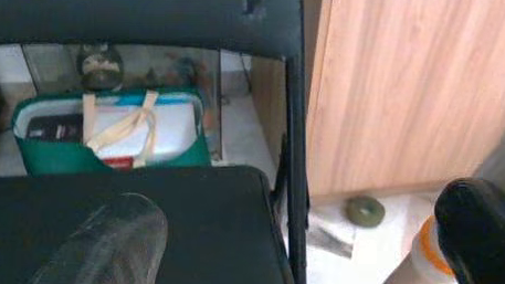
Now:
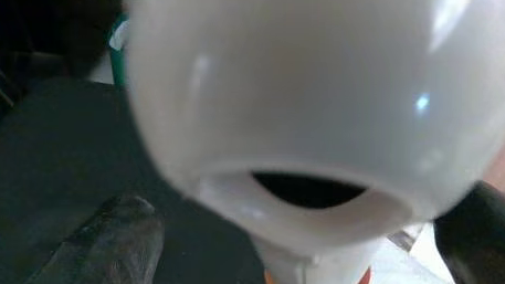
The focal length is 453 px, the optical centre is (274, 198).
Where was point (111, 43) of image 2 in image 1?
[16, 133]
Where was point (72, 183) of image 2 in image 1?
hidden
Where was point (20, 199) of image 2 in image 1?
out of view
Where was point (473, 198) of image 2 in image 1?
on the gripper
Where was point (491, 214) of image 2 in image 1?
on the gripper
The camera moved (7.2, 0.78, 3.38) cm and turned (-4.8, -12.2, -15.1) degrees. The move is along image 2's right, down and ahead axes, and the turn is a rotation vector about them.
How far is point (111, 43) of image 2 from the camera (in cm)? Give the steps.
Same point in image 1: (16, 133)
Lens distortion: small
Without the rotation = (16, 133) rotated by (4.8, 12.2, 15.1) degrees = (155, 52)
Parallax in x = 155 − 111 = 44 px
Pixels from centre = 155 − 274 = -119 px
Depth = (focal length × move right − pixels from centre × move ahead) ÷ parallax = (453 × 7.2 − (-119) × 3.38) ÷ 44 = (3261.6 − (-402.22)) ÷ 44 = 3663.82 ÷ 44 = 83.3 cm
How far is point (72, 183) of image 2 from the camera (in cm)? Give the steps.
Same point in image 1: hidden, so can't triangulate
Estimated depth ≈ 45.8 cm
